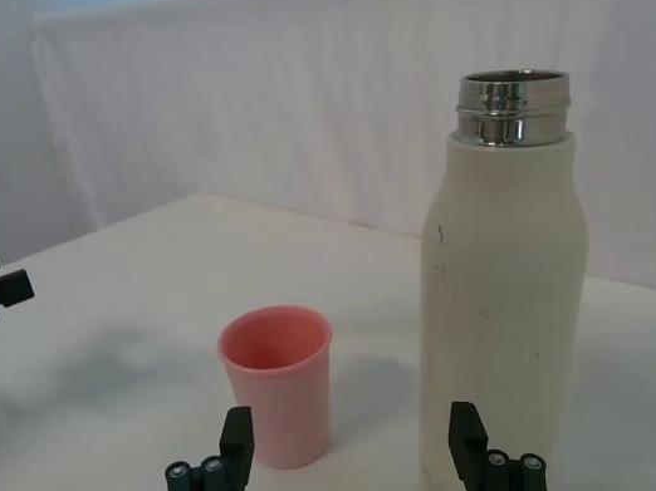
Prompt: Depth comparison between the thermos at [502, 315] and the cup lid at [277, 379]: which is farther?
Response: the cup lid

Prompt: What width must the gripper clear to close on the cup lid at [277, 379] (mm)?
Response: 56 mm

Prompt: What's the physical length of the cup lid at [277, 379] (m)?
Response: 0.099 m

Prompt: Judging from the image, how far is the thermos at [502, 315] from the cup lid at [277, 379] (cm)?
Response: 12.5 cm

